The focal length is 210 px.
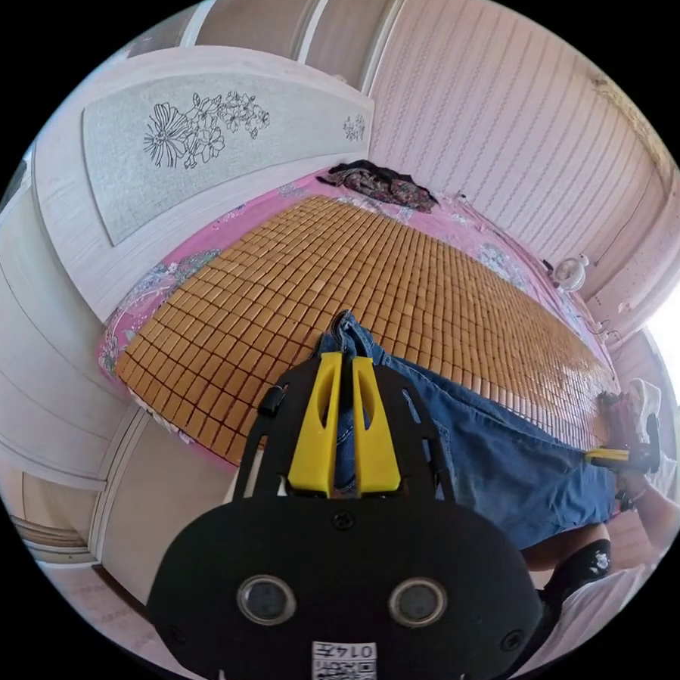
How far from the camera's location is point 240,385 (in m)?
0.27

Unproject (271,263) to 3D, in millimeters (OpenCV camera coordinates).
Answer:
(-140, -157, 412)

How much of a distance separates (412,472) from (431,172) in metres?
1.88

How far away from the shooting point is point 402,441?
0.07m

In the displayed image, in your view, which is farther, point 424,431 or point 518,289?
point 518,289

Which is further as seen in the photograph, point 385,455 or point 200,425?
point 200,425

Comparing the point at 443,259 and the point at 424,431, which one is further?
the point at 443,259

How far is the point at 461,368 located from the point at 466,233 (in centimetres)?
82.2

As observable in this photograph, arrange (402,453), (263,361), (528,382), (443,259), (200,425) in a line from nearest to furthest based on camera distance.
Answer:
(402,453), (200,425), (263,361), (528,382), (443,259)

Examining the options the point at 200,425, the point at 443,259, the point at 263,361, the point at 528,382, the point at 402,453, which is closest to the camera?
the point at 402,453

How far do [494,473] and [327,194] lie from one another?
94.5 cm

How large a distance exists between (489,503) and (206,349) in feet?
1.57

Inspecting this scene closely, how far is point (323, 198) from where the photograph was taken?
2.196 feet

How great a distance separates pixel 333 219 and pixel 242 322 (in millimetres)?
435

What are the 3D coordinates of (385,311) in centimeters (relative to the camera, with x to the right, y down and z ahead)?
(8.5, -5.4, 39.2)

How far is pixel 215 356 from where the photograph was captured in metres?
0.28

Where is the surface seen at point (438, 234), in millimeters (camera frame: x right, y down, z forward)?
(366, -403, 701)

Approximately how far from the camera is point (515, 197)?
1066mm

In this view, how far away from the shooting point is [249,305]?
343mm

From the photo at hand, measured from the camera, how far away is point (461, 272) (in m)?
0.56

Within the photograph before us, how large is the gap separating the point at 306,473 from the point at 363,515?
23mm

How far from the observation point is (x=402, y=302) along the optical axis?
417mm

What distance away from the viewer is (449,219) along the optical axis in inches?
34.48
